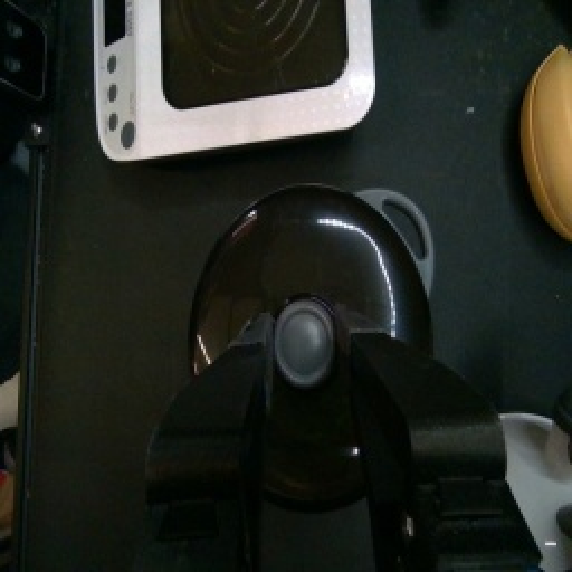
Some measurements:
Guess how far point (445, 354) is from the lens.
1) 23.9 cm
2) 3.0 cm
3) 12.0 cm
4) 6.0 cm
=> 1) 23.9 cm
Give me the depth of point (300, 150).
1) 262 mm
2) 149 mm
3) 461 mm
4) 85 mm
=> 1) 262 mm
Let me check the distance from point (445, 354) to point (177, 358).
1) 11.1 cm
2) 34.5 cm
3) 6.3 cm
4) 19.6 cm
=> 4) 19.6 cm
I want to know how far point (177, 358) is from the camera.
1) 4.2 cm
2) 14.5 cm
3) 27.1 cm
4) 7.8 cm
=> 3) 27.1 cm
